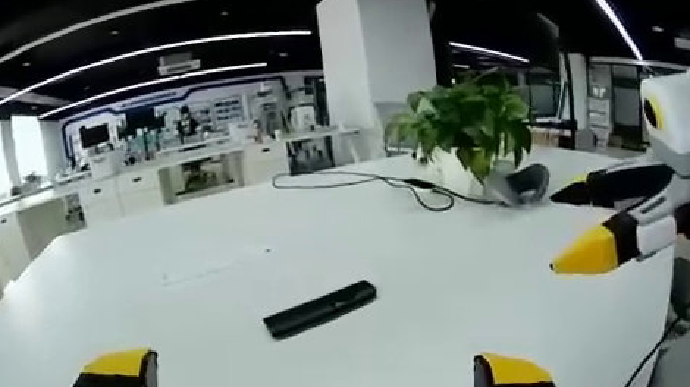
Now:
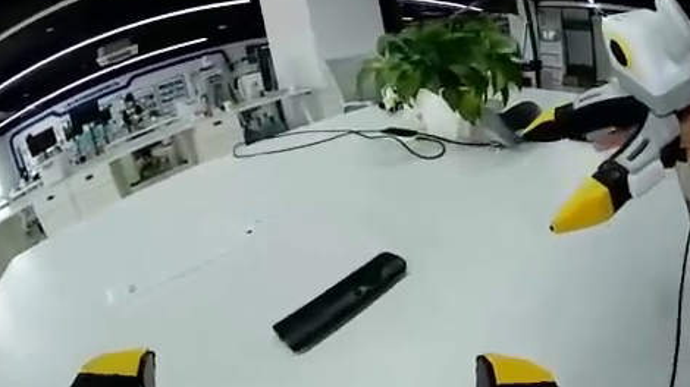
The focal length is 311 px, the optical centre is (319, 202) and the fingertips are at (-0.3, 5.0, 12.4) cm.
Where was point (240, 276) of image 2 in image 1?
[250, 282]
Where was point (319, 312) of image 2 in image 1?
[300, 314]
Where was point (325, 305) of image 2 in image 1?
[307, 310]
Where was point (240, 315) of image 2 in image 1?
[237, 314]
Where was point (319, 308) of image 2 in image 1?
[301, 311]
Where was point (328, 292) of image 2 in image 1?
[311, 301]
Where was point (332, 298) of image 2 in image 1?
[314, 306]
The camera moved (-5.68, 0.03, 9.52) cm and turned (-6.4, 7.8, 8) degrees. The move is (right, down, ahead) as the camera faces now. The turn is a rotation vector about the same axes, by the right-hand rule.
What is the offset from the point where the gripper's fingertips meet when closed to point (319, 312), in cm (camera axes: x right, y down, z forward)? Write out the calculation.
In image 1: (300, 314)
Lens distortion: small
Corrected for the turn = (300, 314) rotated by (6.4, -7.8, -8) degrees = (272, 282)
Shift in x = 272 - 319 = -47 px
Pixels from centre = 272 - 319 = -47 px
Depth = (focal length * move right - pixels from centre * move ahead) / shift = (311 * (-5.68) - (-47) * 9.52) / (-47) = (-1766.48 - (-447.44)) / (-47) = -1319.04 / (-47) = 28.1 cm
Right of the camera ~ -0.1 cm
Down from the camera ~ 10.5 cm
From the fingertips = (right, down, depth) - fingertips = (-0.1, 10.5, 28.1) - (-0.3, 5.0, 12.4) = (0.2, 5.5, 15.7) cm
Between the fingers? no
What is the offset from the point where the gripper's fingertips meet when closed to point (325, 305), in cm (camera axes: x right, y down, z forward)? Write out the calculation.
In image 1: (307, 310)
Lens distortion: small
Corrected for the turn = (307, 310) rotated by (6.4, -7.8, -8) degrees = (278, 277)
Shift in x = 278 - 325 = -47 px
Pixels from centre = 278 - 319 = -41 px
Depth = (focal length * move right - pixels from centre * move ahead) / shift = (311 * (-5.68) - (-41) * 9.52) / (-47) = (-1766.48 - (-390.32)) / (-47) = -1376.16 / (-47) = 29.3 cm
Right of the camera ~ 0.5 cm
Down from the camera ~ 10.1 cm
From the fingertips = (right, down, depth) - fingertips = (0.5, 10.1, 29.3) - (-0.3, 5.0, 12.4) = (0.8, 5.1, 16.9) cm
Between the fingers? no
